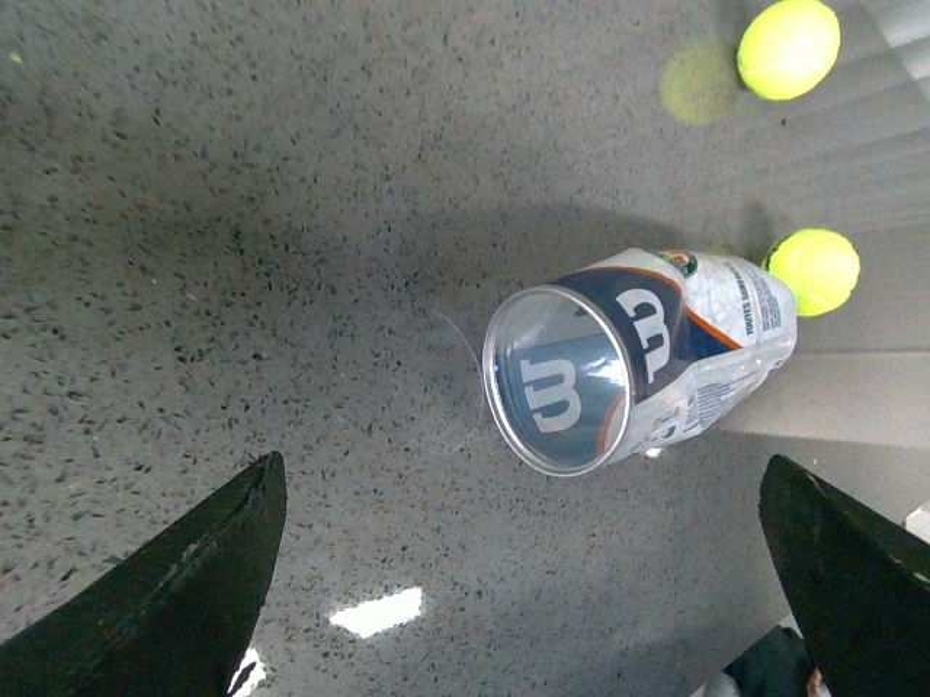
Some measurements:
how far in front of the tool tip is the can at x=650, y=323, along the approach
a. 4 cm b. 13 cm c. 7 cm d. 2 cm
b.

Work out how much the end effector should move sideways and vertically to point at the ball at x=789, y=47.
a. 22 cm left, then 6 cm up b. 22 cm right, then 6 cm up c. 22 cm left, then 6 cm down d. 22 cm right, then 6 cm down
b.

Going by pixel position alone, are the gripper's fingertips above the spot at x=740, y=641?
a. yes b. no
a.

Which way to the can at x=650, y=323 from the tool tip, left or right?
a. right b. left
a.

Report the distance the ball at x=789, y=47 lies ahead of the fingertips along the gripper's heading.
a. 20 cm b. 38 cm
b.

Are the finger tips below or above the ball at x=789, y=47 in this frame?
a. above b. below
b.

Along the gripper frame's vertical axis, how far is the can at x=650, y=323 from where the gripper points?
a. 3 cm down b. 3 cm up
a.

